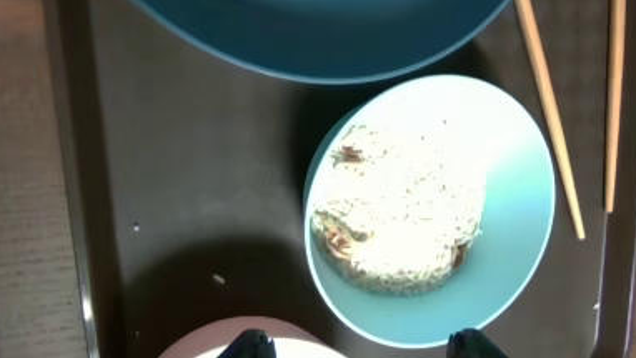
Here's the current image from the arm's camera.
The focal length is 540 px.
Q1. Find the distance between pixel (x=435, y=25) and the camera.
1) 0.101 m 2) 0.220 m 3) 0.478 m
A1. 2

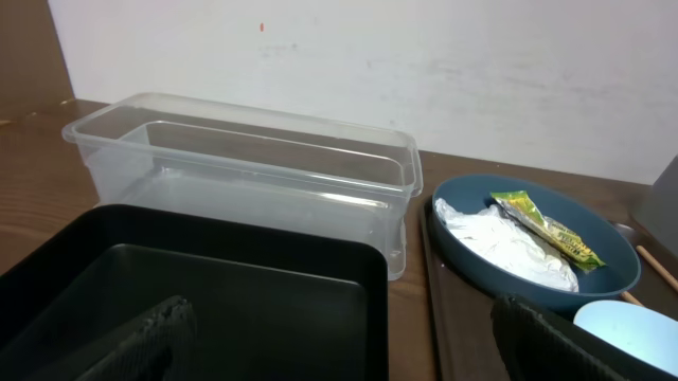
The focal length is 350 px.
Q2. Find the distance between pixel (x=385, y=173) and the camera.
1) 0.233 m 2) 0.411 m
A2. 2

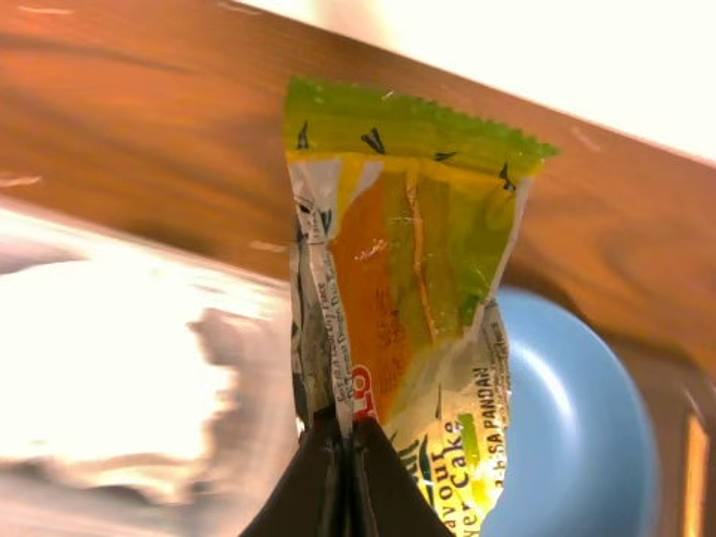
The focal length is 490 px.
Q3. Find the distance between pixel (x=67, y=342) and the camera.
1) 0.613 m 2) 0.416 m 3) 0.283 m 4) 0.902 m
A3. 3

